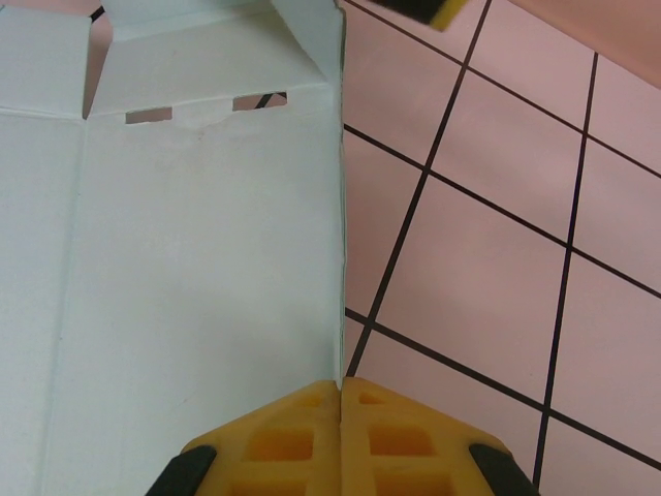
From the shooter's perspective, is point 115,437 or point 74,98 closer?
point 115,437

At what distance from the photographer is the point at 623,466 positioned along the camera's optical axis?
20.1 cm

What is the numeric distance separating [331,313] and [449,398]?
97 millimetres

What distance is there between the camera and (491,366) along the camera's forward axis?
0.203m

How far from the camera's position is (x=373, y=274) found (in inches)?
8.04

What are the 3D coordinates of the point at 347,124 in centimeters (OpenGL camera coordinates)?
(1.0, 7.4, -23.5)

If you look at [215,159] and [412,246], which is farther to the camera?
[412,246]

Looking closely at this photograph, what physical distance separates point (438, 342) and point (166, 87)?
0.167 metres

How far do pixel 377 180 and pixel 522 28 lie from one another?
0.205 meters

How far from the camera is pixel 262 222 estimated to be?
0.463 feet

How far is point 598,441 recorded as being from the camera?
203 mm

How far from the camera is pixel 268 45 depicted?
6.11 inches

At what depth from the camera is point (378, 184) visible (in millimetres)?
225

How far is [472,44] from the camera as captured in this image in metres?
0.294

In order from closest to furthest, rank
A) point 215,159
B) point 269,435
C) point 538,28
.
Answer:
point 269,435, point 215,159, point 538,28

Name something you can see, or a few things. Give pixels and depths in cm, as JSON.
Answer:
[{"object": "card", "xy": [208, 258], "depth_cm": 14.1}]

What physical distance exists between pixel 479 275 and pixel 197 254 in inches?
5.91

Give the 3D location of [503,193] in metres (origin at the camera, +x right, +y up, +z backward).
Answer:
(0.106, 0.036, -0.248)
